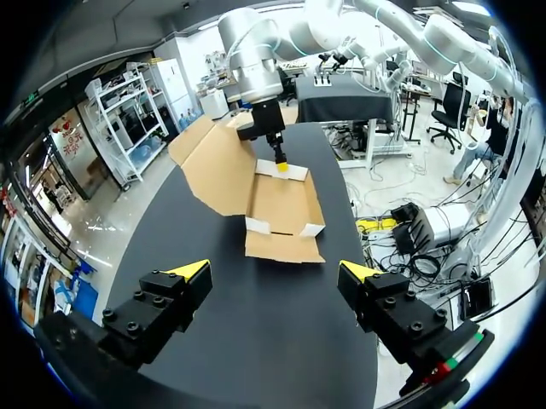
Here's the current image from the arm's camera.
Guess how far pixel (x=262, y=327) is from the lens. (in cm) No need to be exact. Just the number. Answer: 26
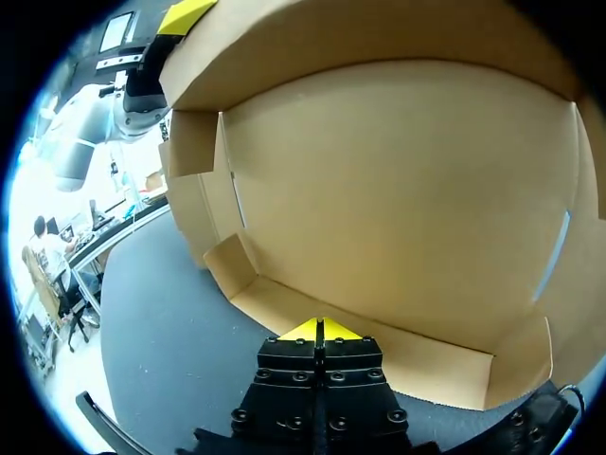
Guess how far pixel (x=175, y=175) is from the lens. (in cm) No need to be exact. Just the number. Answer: 10
